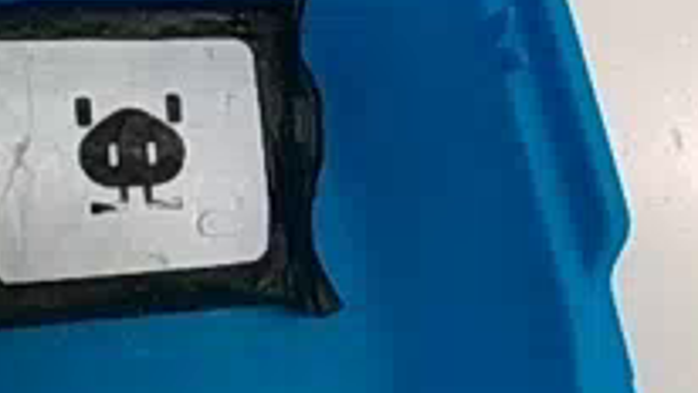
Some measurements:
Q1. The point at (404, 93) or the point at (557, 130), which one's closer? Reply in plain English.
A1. The point at (557, 130), it seems.

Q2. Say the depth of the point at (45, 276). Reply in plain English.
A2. Its depth is about 0.180 m.

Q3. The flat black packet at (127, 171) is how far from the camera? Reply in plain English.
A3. It's roughly 0.190 m from the lens.

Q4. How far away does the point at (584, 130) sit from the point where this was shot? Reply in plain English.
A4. Its depth is about 0.169 m.

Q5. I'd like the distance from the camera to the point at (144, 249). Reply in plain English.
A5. Depth: 0.191 m.

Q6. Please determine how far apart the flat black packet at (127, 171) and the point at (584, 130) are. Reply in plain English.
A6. The distance is about 0.112 m.

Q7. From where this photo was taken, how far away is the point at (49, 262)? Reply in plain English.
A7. I'd estimate 0.180 m.

